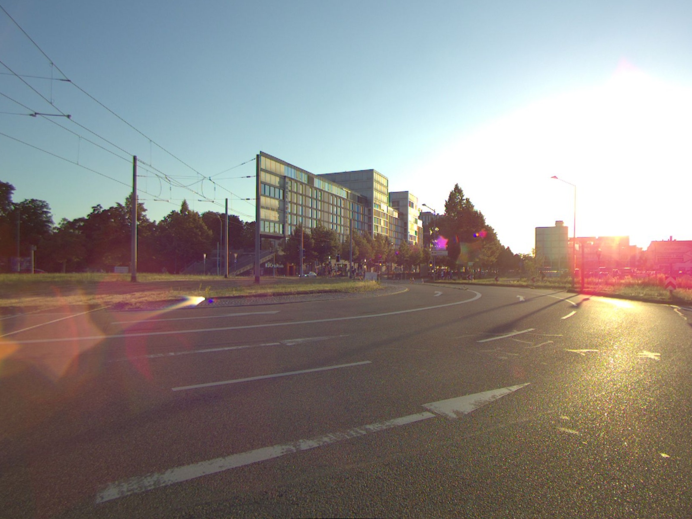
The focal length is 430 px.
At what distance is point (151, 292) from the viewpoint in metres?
16.7

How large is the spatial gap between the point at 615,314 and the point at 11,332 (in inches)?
605

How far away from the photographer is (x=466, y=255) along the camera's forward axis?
66404 millimetres

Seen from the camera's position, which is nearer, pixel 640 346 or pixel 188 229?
pixel 640 346

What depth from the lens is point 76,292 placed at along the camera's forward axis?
16.9 metres

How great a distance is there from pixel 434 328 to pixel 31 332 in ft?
26.5

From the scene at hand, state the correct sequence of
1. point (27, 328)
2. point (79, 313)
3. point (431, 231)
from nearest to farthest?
point (27, 328) → point (79, 313) → point (431, 231)

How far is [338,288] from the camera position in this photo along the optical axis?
68.4 ft

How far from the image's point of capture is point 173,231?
71699mm

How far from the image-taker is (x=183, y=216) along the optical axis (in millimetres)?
70697

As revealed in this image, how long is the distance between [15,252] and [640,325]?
90.8 meters

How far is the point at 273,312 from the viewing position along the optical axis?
11.7 meters

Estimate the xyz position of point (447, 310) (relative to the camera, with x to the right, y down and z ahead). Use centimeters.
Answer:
(312, 150, 1308)

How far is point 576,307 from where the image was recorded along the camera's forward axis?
589 inches

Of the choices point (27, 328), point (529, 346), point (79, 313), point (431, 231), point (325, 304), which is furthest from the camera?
point (431, 231)

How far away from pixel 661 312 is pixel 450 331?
9479 mm

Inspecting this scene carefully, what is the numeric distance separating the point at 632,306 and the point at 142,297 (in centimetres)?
1773

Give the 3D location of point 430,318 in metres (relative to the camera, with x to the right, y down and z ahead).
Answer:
(2.19, 1.48, 11.12)

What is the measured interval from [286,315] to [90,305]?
237 inches

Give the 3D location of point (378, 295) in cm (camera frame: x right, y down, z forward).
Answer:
(135, 147, 1800)

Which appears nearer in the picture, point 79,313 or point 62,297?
point 79,313

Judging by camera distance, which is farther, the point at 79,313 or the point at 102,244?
the point at 102,244

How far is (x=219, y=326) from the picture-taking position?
911 cm
